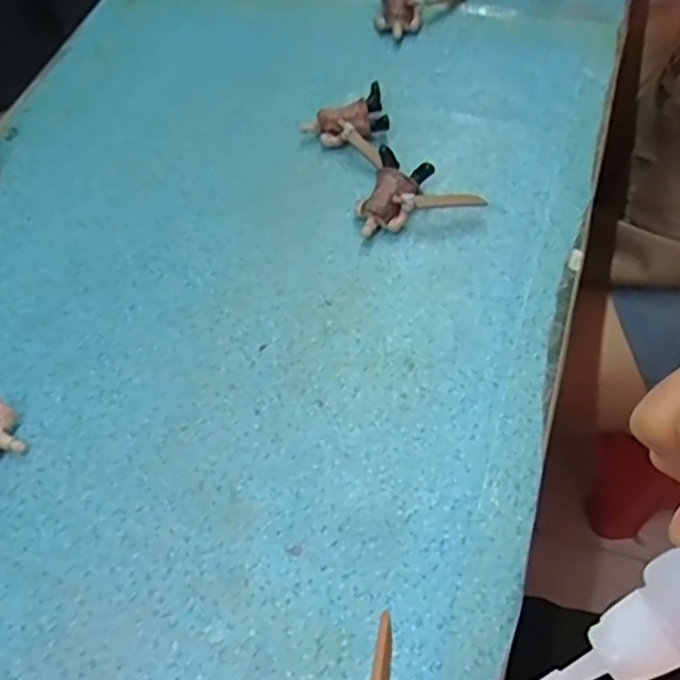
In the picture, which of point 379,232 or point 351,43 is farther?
point 351,43

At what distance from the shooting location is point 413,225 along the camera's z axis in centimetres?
42.8

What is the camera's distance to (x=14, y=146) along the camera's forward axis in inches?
19.33

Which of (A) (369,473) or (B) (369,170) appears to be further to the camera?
(B) (369,170)

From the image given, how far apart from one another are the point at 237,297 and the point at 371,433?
121 mm

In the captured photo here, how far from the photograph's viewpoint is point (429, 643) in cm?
30.3

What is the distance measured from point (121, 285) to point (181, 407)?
0.097 meters

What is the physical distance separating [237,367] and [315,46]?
28.3 cm

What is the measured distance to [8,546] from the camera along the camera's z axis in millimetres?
343

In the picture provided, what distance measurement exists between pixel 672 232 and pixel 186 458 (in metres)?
0.502

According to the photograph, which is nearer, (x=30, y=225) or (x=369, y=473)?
(x=369, y=473)

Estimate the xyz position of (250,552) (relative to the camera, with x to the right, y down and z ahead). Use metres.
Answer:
(-0.044, 0.105, 0.330)

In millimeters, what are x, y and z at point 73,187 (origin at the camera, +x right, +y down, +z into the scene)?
(-182, -104, 469)

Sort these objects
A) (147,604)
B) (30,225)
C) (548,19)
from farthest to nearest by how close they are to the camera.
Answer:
(548,19) → (30,225) → (147,604)

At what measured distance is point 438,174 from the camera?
0.447 m

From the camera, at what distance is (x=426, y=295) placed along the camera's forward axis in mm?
402

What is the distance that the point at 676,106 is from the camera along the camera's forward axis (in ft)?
2.104

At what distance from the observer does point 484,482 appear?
34.1 cm

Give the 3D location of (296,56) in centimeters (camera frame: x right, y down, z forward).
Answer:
(-3.4, -21.9, 52.4)

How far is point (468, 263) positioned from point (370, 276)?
0.201ft

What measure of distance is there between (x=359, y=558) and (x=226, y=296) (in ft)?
0.580

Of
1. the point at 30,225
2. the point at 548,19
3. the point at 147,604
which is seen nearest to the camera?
the point at 147,604

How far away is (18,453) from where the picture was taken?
36.6 centimetres
